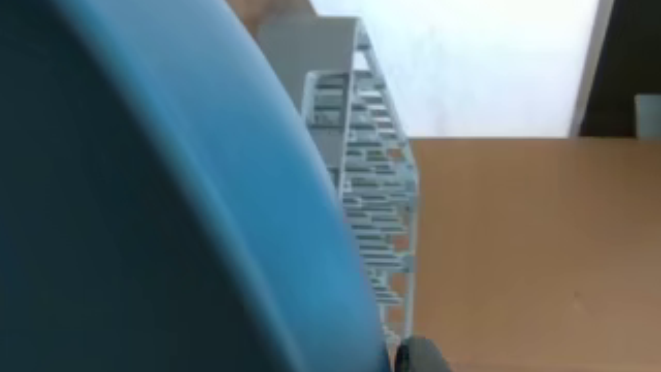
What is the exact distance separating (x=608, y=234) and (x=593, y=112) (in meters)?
0.22

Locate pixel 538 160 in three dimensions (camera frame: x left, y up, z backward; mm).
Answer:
(-384, 47, -1216)

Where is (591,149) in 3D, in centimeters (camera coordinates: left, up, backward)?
(-47.9, 6.6, -119.6)

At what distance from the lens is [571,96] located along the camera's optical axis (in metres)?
1.04

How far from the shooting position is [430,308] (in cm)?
120.2

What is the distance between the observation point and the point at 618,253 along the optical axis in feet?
3.74

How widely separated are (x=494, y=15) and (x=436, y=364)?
2.597 feet

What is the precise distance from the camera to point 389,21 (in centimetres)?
85.7

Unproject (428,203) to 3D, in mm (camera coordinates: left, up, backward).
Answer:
(-185, -32, -1251)

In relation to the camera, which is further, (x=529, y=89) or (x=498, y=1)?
(x=529, y=89)

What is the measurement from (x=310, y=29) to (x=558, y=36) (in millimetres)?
383

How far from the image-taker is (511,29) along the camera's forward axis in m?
0.85

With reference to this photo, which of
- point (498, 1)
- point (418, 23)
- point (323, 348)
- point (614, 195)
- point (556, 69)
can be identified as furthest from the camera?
point (614, 195)

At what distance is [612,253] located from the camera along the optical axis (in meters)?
1.14

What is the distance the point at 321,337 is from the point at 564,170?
1211 mm

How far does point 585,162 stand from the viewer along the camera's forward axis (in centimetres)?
119.3

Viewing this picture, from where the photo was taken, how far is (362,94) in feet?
2.54

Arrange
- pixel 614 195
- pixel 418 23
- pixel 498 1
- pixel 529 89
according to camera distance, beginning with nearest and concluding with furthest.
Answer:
pixel 498 1 < pixel 418 23 < pixel 529 89 < pixel 614 195

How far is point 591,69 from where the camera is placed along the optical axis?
3.109 ft

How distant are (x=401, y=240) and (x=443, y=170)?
245 millimetres

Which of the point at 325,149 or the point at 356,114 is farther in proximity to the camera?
the point at 356,114

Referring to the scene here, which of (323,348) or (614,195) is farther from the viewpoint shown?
(614,195)

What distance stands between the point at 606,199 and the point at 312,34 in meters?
0.74
